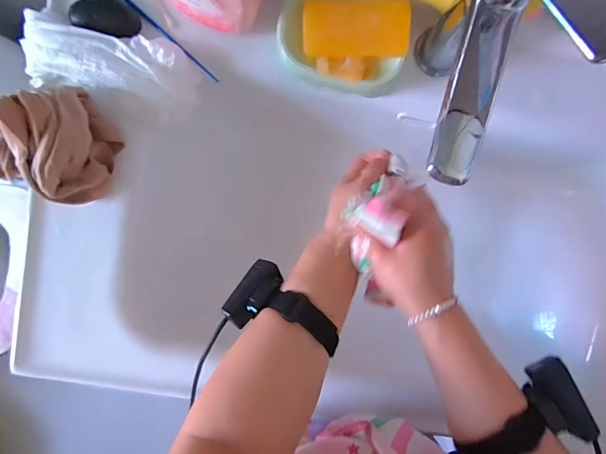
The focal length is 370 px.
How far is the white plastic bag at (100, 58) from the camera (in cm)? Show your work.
Edge pixels: (22, 51), (199, 90)
Actual size ≈ 18.0 cm
Size in pixels = √((199 - 22)² + (90 - 51)²) = 181 px
Distance from the camera = focal length · actual size / size in pixels = 370 · 18.0 / 181 = 36.8 cm
